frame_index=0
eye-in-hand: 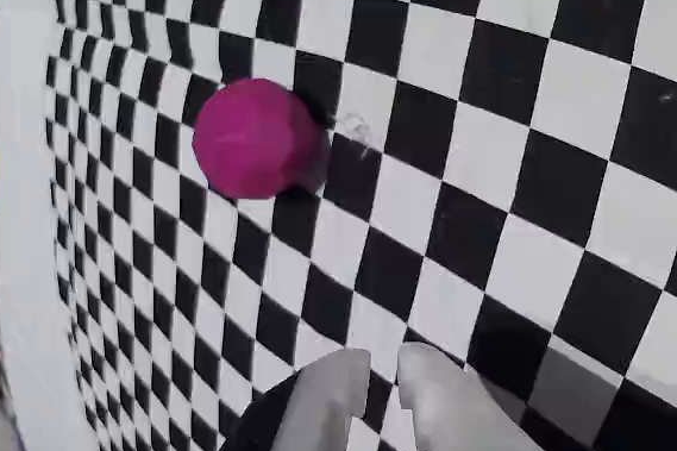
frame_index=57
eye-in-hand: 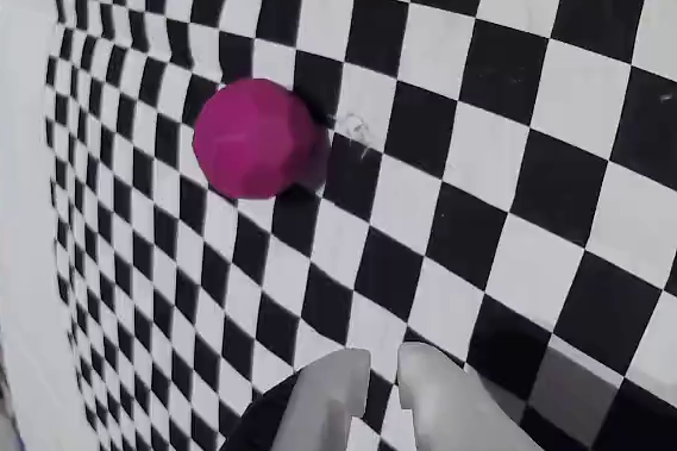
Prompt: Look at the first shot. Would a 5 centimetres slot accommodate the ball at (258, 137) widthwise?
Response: Yes

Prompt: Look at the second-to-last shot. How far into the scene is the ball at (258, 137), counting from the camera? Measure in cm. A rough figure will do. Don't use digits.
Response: Sixteen centimetres

